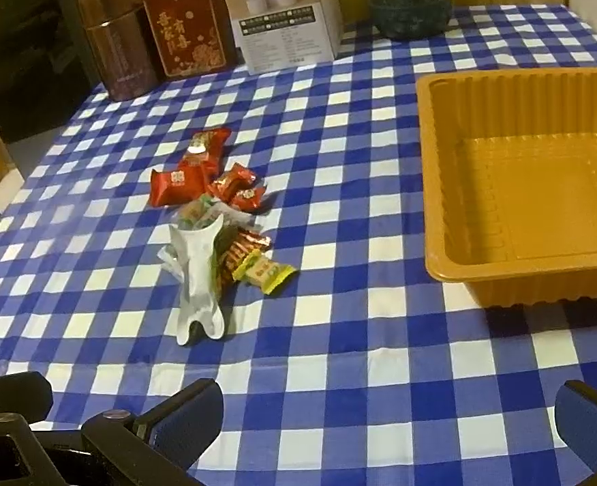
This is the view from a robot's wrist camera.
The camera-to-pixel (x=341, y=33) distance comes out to 76 centimetres.
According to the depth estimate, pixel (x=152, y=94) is 78 centimetres from the camera.
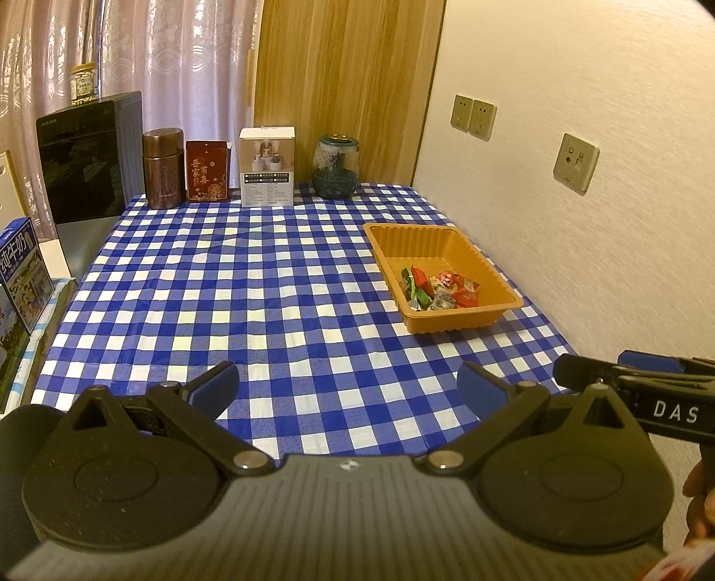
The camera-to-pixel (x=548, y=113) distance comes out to 49 centimetres.
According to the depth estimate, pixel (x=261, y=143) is 71 centimetres from the camera.
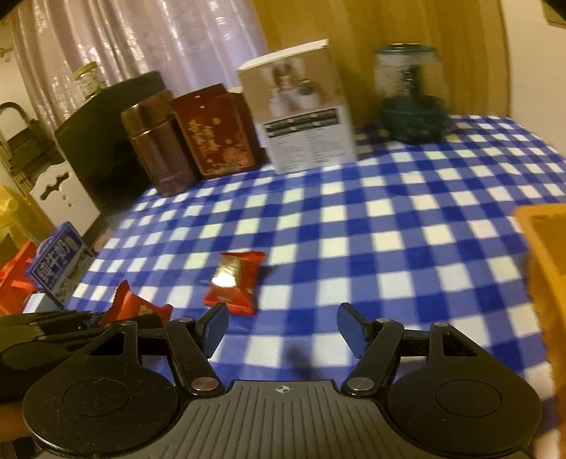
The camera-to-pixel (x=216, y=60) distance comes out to 107 centimetres.
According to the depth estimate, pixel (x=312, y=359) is 18 centimetres from the camera.
